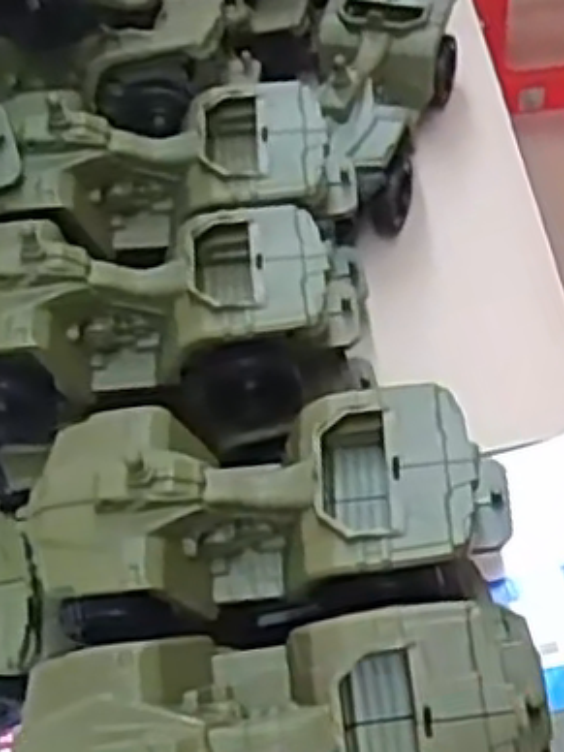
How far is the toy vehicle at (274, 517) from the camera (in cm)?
46.8
